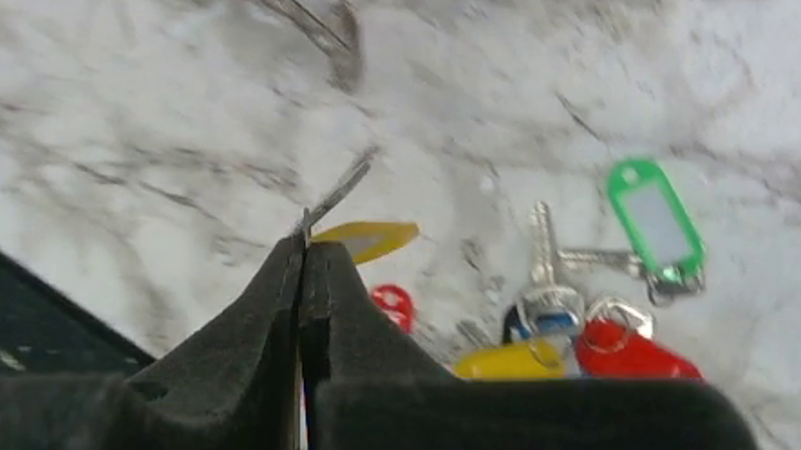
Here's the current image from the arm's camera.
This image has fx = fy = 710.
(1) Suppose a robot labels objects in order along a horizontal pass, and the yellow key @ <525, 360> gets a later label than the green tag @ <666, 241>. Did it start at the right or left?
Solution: right
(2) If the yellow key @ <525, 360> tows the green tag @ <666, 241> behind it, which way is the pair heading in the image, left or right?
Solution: left
